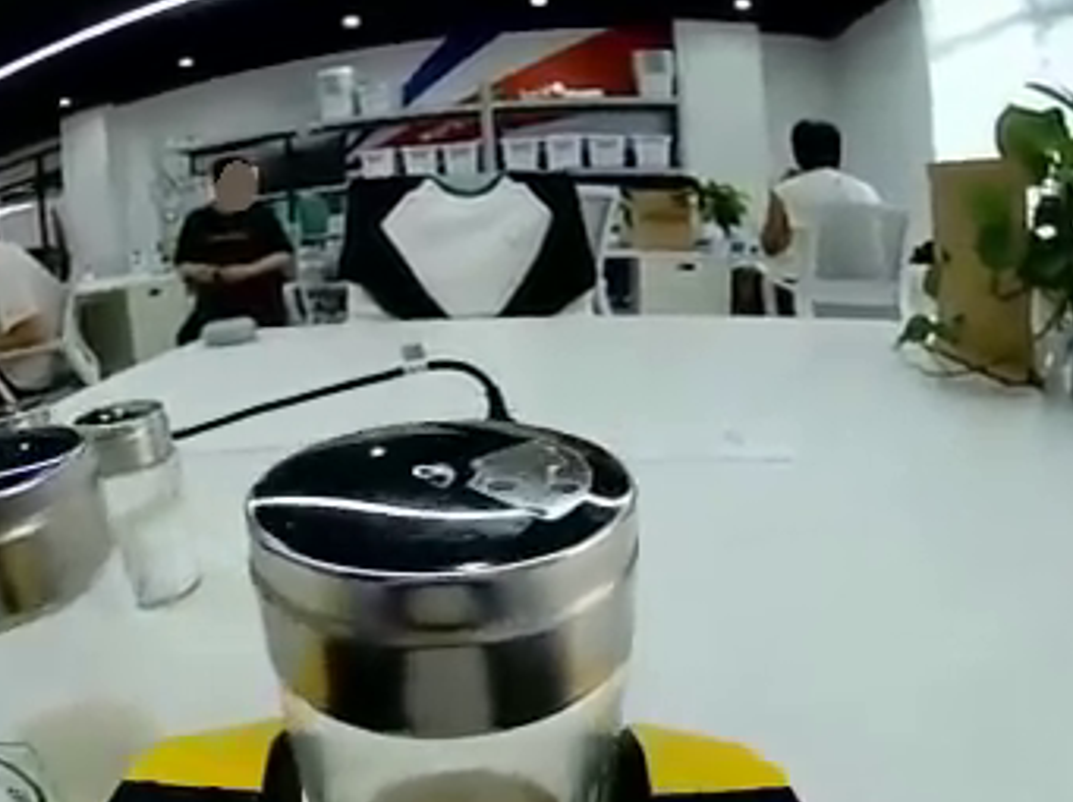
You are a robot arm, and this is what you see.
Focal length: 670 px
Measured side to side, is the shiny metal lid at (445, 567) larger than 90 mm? No
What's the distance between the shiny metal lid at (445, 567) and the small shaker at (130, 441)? approx 0.229 m
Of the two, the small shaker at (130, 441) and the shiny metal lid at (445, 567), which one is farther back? That would be the small shaker.
